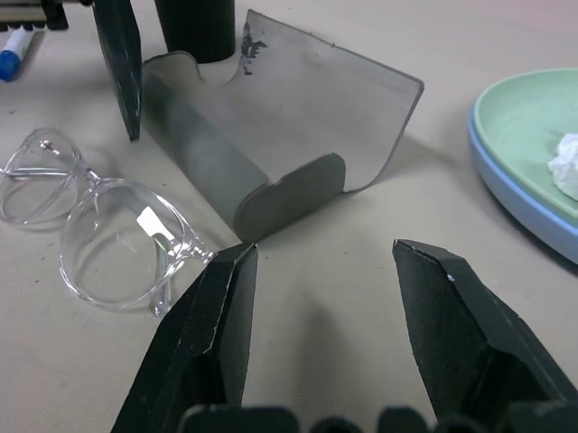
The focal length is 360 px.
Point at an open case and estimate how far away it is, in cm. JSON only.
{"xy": [271, 126], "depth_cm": 21.0}
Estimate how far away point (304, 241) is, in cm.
14.9
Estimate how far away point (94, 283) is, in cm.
13.4
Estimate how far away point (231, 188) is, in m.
0.139
